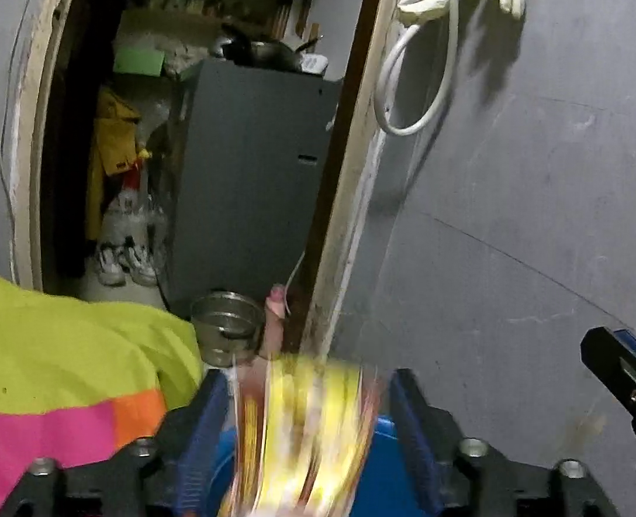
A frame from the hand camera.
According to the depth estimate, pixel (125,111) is 51 inches from the camera.
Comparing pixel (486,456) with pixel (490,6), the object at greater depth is pixel (490,6).
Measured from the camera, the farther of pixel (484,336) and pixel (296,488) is pixel (484,336).
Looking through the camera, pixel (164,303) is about 48 inches away.
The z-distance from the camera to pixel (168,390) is 7 inches.
